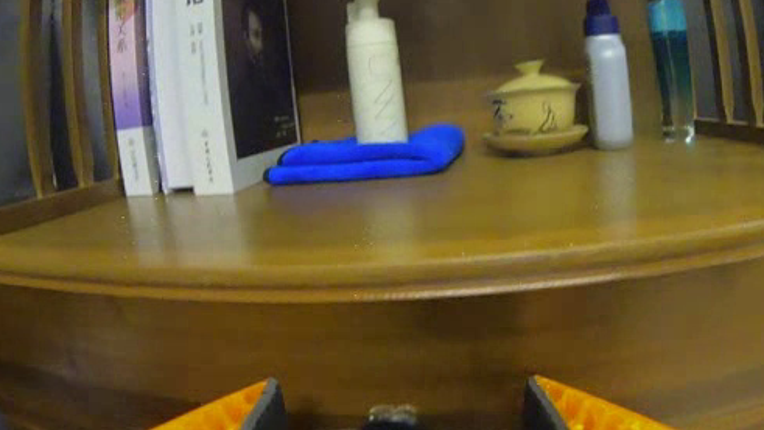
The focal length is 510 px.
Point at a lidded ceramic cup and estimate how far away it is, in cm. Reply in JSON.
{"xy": [536, 109], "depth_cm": 37.3}
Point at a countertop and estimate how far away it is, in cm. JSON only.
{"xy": [450, 223], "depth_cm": 21.4}
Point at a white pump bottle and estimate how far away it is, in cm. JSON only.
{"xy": [374, 59], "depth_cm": 39.9}
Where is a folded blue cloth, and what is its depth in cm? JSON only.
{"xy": [367, 156], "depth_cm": 35.9}
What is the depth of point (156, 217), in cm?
28.7
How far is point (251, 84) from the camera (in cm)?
39.6
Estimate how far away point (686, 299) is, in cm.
14.5
